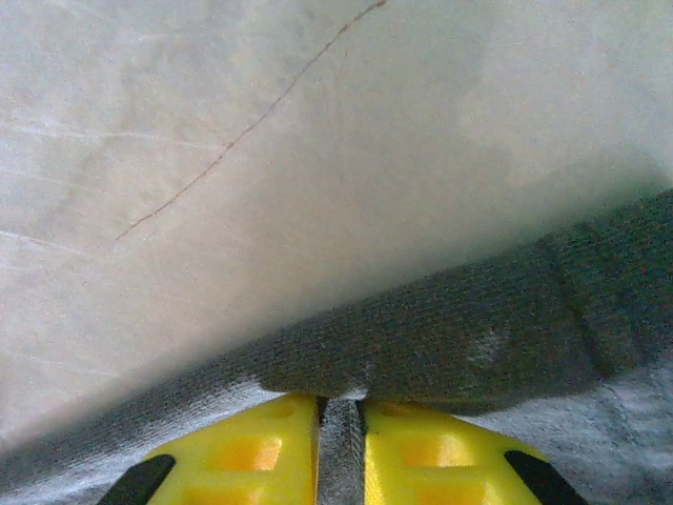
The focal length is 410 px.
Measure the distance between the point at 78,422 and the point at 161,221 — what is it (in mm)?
69

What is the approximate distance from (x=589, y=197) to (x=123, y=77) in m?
0.08

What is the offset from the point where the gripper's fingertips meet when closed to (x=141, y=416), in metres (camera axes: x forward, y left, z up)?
(0.003, 0.046, -0.003)

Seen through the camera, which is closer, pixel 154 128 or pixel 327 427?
pixel 154 128

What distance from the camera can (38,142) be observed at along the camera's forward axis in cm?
7.0

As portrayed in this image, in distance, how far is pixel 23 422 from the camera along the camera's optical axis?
0.361 feet

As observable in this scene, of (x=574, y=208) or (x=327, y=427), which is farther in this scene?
(x=327, y=427)

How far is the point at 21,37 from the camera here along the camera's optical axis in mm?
62

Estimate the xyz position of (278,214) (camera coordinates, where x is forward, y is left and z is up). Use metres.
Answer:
(0.072, 0.009, 0.007)

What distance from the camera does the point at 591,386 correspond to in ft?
0.26

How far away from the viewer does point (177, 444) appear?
0.07 metres

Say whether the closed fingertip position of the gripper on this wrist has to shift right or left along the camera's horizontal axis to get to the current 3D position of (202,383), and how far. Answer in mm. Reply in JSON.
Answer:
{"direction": "left", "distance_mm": 30}

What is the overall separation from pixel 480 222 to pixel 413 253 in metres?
0.01

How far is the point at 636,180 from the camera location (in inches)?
2.51

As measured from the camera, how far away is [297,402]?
81mm

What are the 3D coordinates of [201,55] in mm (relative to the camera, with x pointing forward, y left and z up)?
(61, 19, 29)

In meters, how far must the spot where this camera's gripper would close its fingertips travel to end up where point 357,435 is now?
0.007

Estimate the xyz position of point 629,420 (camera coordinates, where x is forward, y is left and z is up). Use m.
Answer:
(0.082, -0.060, -0.033)

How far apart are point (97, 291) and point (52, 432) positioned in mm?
55

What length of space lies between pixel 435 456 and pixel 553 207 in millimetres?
46

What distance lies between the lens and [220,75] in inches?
2.44

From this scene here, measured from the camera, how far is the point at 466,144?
0.06 meters

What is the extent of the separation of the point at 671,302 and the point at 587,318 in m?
0.01
